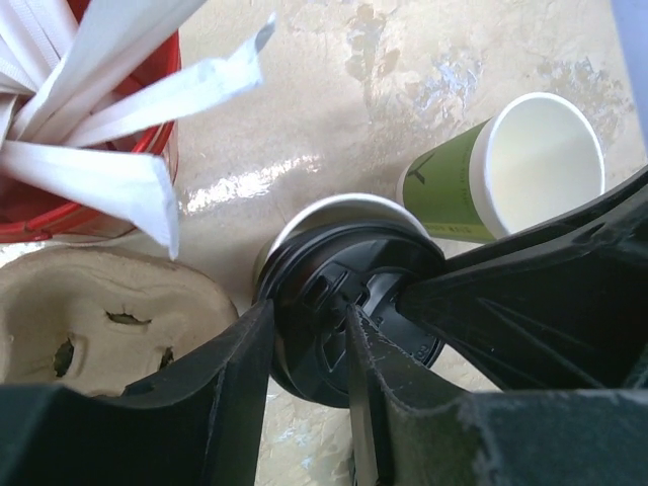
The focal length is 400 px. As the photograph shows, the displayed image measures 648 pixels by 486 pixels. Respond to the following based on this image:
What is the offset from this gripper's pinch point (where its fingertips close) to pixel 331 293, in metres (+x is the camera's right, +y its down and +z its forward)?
(0.009, -0.007, 0.002)

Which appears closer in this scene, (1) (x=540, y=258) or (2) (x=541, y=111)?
(1) (x=540, y=258)

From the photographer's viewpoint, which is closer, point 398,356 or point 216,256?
point 398,356

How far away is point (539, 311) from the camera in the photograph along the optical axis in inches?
4.90

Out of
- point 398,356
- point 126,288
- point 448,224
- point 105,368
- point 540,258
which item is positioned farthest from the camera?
point 448,224

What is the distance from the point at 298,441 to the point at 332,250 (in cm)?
18.6

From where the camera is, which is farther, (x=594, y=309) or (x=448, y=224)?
(x=448, y=224)

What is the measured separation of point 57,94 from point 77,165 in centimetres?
3.2

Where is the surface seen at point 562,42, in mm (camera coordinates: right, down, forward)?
(219, -193, 368)

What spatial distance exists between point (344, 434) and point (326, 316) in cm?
17.8

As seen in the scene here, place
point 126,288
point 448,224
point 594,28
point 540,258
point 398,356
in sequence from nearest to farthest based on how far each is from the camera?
1. point 398,356
2. point 540,258
3. point 126,288
4. point 448,224
5. point 594,28

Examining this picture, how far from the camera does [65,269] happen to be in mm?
155

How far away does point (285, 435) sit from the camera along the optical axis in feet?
0.893

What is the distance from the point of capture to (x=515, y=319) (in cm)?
13.1

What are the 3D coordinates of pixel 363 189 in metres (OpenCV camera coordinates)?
(0.025, -0.042, 0.293)

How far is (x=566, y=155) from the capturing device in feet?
0.725

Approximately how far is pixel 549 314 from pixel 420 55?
255 mm

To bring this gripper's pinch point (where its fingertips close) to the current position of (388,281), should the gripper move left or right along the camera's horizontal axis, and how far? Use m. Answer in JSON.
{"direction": "right", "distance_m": 0.032}

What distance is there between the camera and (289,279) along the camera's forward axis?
0.498ft

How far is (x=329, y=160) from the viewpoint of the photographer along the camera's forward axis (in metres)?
0.283

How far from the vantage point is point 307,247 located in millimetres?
153

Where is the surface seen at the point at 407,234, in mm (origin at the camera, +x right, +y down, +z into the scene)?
(32, -5, 162)

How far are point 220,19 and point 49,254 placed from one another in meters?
0.185

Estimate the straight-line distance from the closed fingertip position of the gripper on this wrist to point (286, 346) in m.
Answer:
0.017

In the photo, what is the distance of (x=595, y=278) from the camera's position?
10.9 cm

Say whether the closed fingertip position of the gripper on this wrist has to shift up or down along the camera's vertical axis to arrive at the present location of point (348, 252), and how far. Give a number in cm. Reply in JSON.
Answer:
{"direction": "up", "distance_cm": 2.2}

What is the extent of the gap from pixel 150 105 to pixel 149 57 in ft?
0.100
